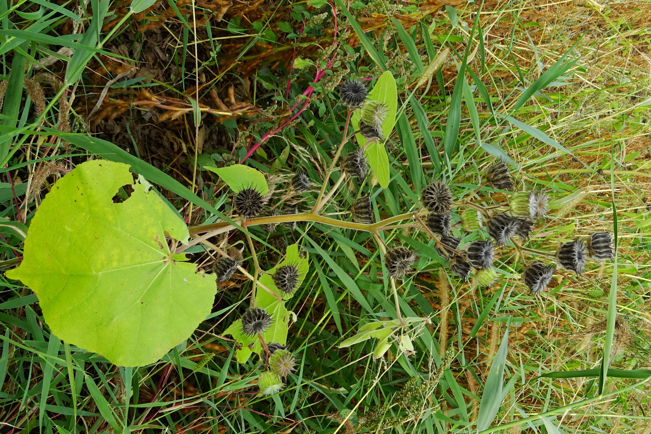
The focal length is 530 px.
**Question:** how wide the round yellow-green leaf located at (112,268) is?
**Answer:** about 11.6 cm

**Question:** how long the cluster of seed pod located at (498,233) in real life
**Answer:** about 15.3 cm

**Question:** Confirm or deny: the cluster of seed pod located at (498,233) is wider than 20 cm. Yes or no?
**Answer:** no

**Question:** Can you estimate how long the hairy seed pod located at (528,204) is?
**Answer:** about 2.6 cm

